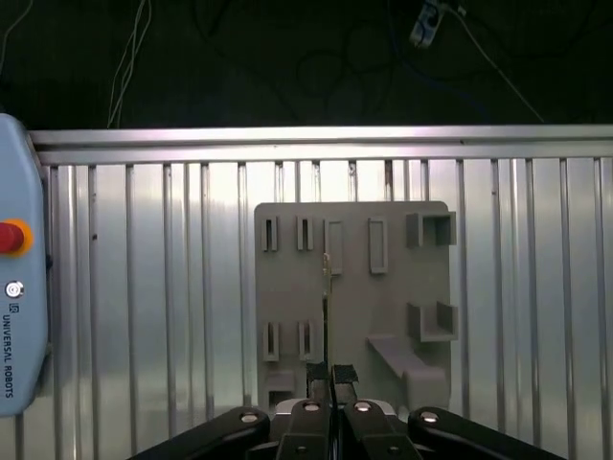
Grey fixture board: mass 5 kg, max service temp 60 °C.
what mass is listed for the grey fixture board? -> 5 kg
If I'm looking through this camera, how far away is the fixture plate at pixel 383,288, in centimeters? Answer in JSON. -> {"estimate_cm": 40.3}
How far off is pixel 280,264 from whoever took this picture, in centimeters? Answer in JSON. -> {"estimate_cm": 39.9}
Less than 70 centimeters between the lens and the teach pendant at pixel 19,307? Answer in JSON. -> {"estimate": true}
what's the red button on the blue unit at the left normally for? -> emergency stop
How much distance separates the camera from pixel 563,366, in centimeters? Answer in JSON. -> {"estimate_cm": 41.7}
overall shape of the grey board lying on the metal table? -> roughly rectangular, rounded corners
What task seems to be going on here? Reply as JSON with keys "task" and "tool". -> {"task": "working over a grey fixture board, possibly placing or removing a part", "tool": "two-finger gripper"}
